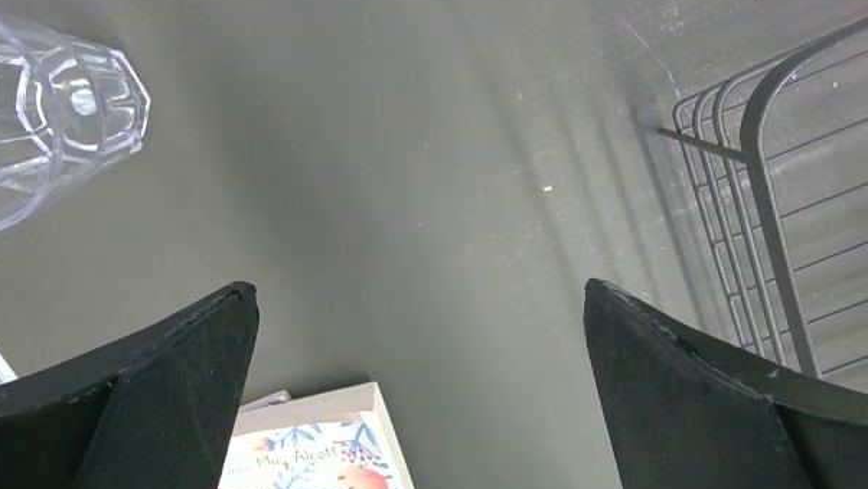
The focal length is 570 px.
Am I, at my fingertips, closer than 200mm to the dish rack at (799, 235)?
No.
